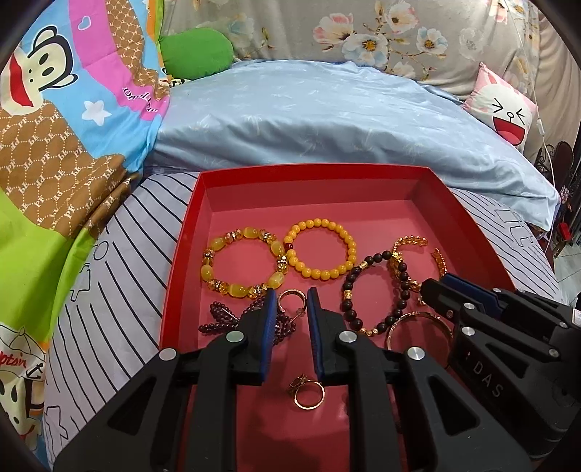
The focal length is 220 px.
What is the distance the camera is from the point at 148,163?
1.086 feet

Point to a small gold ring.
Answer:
[291,300]

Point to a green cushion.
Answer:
(196, 51)

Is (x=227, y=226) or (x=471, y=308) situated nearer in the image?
(x=471, y=308)

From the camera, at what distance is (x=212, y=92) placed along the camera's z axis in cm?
44.2

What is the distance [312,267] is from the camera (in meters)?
0.177

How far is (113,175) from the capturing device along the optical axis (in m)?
0.227

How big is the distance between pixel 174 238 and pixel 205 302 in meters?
0.080

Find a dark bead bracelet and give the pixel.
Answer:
(378, 287)

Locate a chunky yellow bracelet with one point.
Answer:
[242, 264]

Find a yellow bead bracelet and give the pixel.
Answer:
(320, 248)

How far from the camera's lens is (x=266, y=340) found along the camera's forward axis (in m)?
0.075

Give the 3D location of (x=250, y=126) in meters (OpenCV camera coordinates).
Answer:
(-0.060, -0.163, 0.303)

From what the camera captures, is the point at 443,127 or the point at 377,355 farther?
the point at 443,127

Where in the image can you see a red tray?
[468,225]

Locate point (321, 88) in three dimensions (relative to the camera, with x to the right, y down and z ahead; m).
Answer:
(0.078, -0.369, 0.467)

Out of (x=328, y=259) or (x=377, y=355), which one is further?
(x=328, y=259)

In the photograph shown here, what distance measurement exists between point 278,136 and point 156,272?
25.2cm

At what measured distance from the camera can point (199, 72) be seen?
2.075ft

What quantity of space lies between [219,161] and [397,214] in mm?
275

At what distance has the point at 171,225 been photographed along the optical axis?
20.6 centimetres

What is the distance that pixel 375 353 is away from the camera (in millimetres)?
65

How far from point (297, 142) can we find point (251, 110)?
100 millimetres
